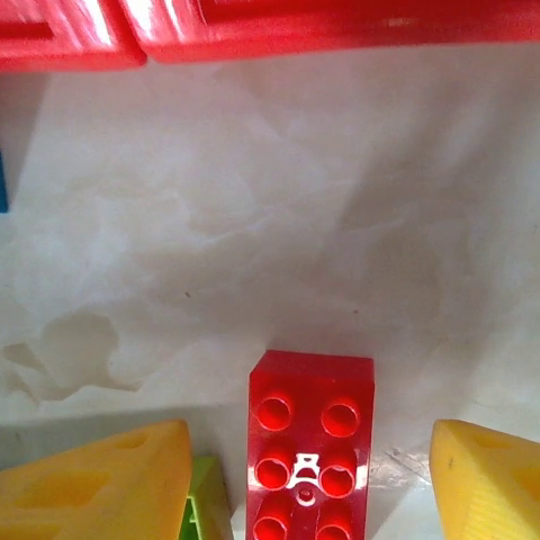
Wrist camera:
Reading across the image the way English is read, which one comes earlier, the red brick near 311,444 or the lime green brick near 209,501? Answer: The lime green brick.
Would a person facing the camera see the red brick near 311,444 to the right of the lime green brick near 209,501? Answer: No.
